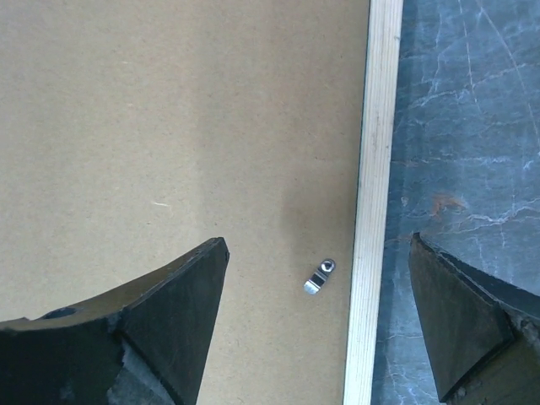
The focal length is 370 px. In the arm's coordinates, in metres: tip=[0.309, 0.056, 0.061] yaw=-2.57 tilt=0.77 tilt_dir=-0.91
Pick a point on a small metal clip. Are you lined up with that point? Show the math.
Small metal clip: at (320, 276)
Spot straight below the gripper: (324, 225)
Offset right in the image ≈ -0.002 m
Offset up in the image ≈ -0.027 m
Image right, in the arm's axes = (cos(yaw), sin(yaw)) = (cos(-2.57), sin(-2.57)) = (-0.841, -0.541)
Image up, in the arm's axes = (-sin(yaw), cos(yaw)) = (0.541, -0.841)
Move = offset right × image right + offset up × image up = -0.002 × (-0.841, -0.541) + (-0.027) × (0.541, -0.841) = (-0.013, 0.024) m
Goal = tip + move = (0.309, 0.056) + (-0.013, 0.024) = (0.296, 0.080) m
Length of the move = √((-0.013)² + 0.024²) = 0.027 m
Lined up (within 0.02 m)? 0.027 ≥ 0.02, so no
